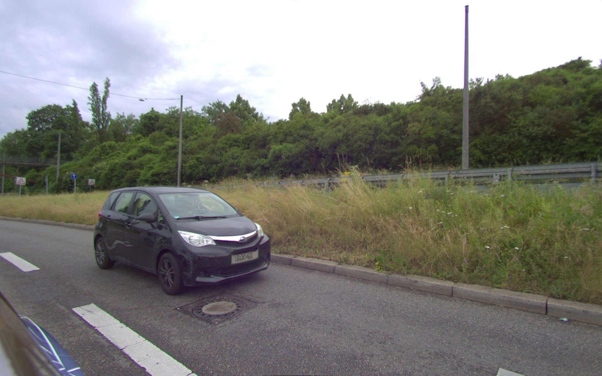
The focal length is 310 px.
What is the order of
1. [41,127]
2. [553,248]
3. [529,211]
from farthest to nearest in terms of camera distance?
[41,127]
[529,211]
[553,248]

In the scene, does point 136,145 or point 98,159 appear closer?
point 98,159

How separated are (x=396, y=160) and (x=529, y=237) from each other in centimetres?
1932

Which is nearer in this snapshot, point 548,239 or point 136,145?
point 548,239

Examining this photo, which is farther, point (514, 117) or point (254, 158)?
point (254, 158)

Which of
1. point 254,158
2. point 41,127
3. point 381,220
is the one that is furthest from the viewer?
point 41,127

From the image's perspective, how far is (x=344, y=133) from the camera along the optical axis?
26.5 meters

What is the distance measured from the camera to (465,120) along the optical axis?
64.0 ft

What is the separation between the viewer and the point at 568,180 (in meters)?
6.23

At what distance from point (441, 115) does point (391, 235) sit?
19.0m

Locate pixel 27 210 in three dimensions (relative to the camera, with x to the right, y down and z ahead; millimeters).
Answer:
(-15026, 1257, 17472)

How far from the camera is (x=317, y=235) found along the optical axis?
22.8 feet

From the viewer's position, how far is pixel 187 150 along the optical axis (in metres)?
44.0

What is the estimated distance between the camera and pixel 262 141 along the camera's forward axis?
35433 mm

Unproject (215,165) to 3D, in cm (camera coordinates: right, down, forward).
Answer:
(-917, -238, 3545)

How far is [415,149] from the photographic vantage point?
2246 centimetres

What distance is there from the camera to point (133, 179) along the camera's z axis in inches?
1676

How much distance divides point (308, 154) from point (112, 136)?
5740 cm

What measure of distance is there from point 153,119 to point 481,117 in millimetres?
68643

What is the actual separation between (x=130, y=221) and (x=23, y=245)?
6938mm

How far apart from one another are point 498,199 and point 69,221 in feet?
55.0

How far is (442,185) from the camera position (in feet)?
24.9

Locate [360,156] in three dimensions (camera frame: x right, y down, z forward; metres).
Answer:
(5.25, -2.46, 25.65)
